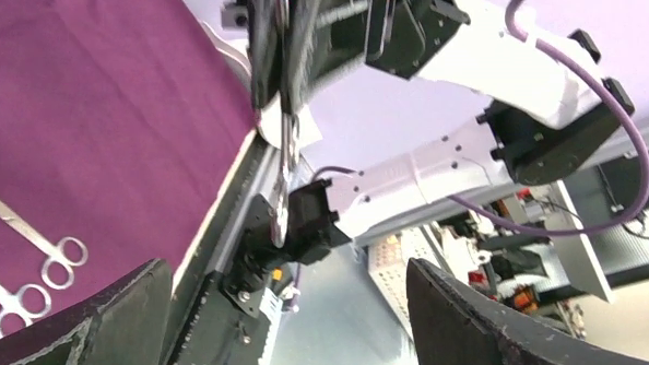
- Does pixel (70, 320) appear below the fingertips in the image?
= yes
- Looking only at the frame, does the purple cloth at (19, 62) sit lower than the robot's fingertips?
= no
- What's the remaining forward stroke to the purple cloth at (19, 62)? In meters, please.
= 0.307
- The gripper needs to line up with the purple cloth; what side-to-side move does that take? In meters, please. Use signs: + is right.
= -0.254
